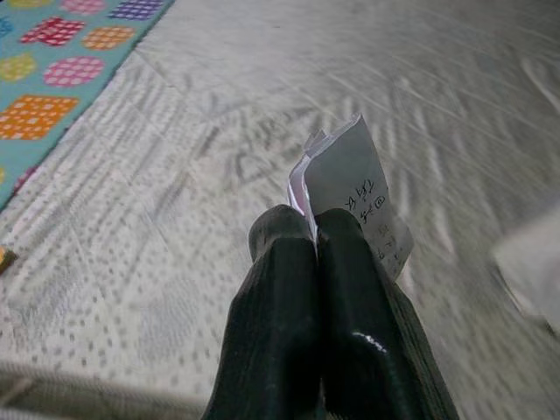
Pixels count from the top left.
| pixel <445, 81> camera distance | 74.7 cm |
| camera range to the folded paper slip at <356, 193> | 11.5 cm |
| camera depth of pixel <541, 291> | 39.9 cm |
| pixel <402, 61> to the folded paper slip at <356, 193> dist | 80.3 cm |
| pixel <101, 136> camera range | 65.0 cm |
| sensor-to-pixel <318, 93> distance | 72.5 cm |
